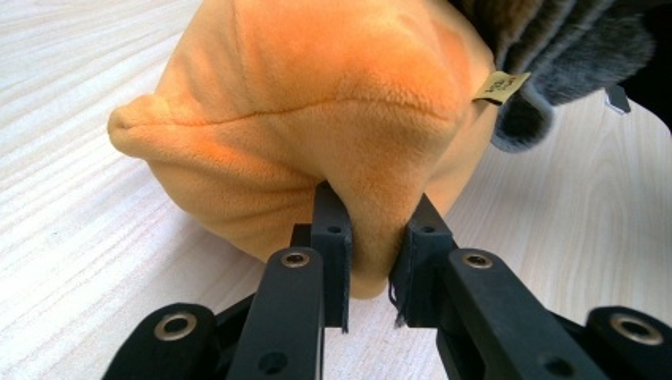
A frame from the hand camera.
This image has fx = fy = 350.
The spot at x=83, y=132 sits 169 mm from the camera.
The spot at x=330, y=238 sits 76 mm from the camera.
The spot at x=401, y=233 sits 86 mm from the camera.
